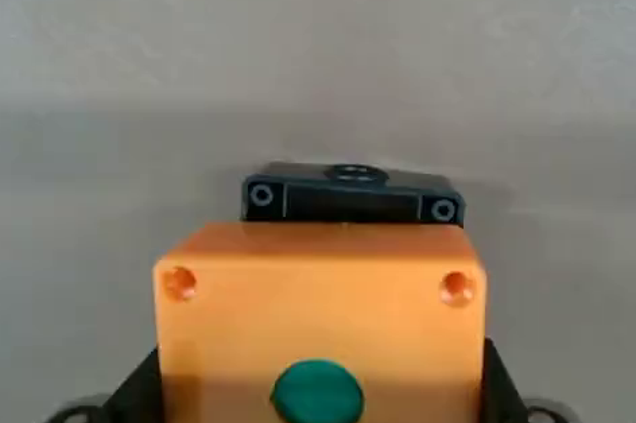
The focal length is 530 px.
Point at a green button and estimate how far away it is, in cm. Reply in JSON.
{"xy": [318, 395], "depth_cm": 12.4}
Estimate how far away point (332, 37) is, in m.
0.183
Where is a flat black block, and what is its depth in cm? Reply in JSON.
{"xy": [352, 196], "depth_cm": 16.1}
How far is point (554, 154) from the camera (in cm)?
18.8
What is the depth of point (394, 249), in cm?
13.3
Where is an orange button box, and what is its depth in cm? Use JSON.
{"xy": [318, 361], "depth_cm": 12.3}
